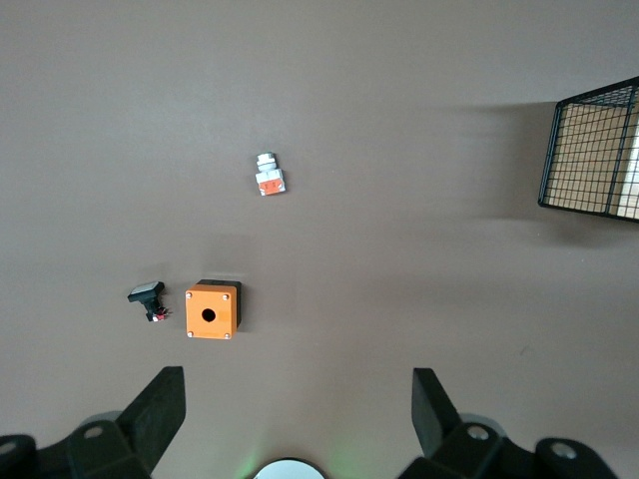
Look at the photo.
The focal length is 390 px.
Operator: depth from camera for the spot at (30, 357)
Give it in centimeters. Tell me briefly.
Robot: Seen from the camera, the spot at (30, 357) lies at a depth of 69.5 cm.
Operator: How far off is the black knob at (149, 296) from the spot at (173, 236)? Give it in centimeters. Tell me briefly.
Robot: The distance from the spot at (173, 236) to the black knob at (149, 296) is 10.6 cm.
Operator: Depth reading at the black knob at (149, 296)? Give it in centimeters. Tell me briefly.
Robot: The z-distance from the camera to the black knob at (149, 296) is 63.0 cm.
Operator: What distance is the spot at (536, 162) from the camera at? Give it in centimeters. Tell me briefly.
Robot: Looking through the camera, the spot at (536, 162) is about 59.4 cm away.
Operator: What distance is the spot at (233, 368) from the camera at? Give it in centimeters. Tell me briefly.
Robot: The spot at (233, 368) appears at a camera distance of 68.2 cm.
